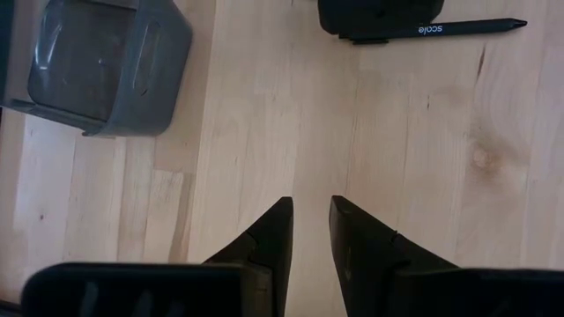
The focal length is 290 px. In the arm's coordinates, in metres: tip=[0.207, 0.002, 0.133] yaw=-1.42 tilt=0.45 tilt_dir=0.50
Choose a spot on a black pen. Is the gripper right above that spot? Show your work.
Black pen: pixel (498, 25)
Spot straight below the gripper: (323, 194)
Error right in the picture ~ 0.139 m
Error up in the picture ~ 0.133 m
Picture right, in the arm's axes = (cos(yaw), sin(yaw)) = (cos(-1.42), sin(-1.42)) = (0.150, -0.989)
Picture up, in the arm's axes = (-sin(yaw), cos(yaw)) = (0.989, 0.150)
Move = error right * picture right + error up * picture up = 0.139 * (0.150, -0.989) + 0.133 * (0.989, 0.150) = (0.152, -0.118) m
New position = tip + move = (0.207, 0.002) + (0.152, -0.118) = (0.359, -0.116) m
Length of the move = sqrt(0.152**2 + (-0.118)**2) = 0.192 m
Lined up (within 0.02 m)? 0.192 >= 0.02, so no
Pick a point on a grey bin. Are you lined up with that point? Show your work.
Grey bin: pixel (112, 48)
Spot straight below the gripper: (323, 194)
Error right in the picture ~ -0.212 m
Error up in the picture ~ 0.150 m
Picture right, in the arm's axes = (cos(yaw), sin(yaw)) = (cos(-1.42), sin(-1.42)) = (0.150, -0.989)
Picture up, in the arm's axes = (-sin(yaw), cos(yaw)) = (0.989, 0.150)
Move = error right * picture right + error up * picture up = -0.212 * (0.150, -0.989) + 0.150 * (0.989, 0.150) = (0.117, 0.232) m
New position = tip + move = (0.207, 0.002) + (0.117, 0.232) = (0.324, 0.234) m
Length of the move = sqrt(0.117**2 + 0.232**2) = 0.260 m
Lined up (within 0.02 m)? 0.260 >= 0.02, so no
